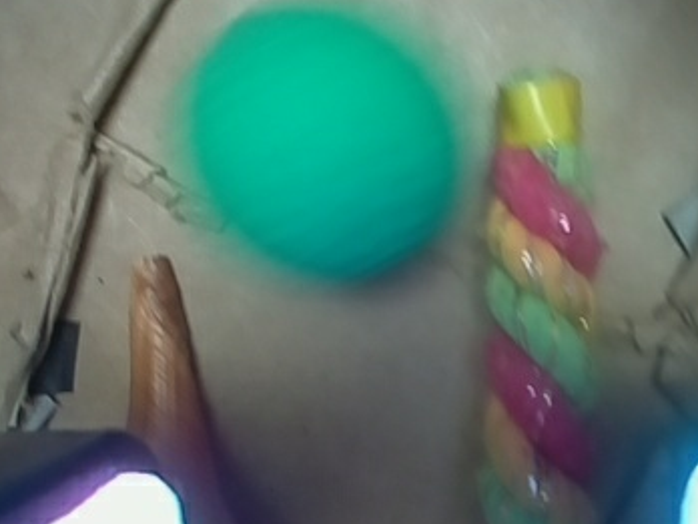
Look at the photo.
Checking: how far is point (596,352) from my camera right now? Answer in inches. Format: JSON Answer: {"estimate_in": 4.3}
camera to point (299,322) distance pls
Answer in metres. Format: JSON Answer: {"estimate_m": 0.118}
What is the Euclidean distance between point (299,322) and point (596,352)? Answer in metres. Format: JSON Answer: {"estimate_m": 0.051}
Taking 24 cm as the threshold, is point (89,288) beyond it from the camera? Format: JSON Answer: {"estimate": false}
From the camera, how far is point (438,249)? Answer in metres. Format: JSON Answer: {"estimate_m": 0.113}
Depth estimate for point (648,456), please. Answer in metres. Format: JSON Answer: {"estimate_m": 0.109}
